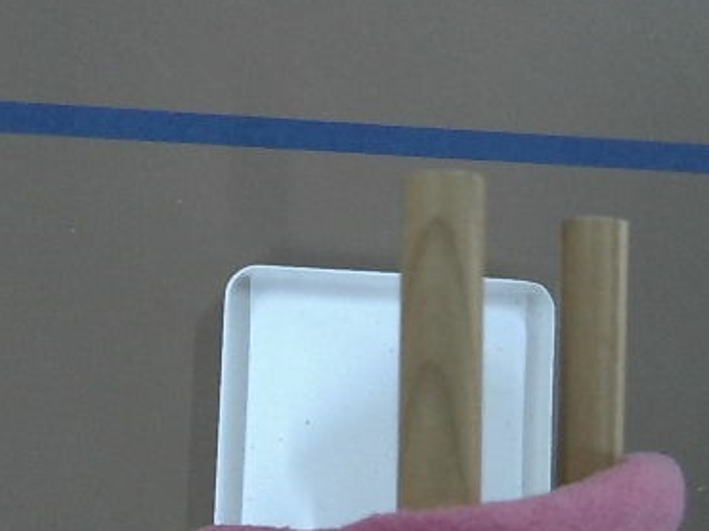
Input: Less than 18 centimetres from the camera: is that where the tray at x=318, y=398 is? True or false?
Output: False
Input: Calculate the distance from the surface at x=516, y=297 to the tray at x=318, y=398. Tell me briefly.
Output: Best guess: 7.4 centimetres.
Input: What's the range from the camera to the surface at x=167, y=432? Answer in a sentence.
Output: The depth is 27.5 centimetres.
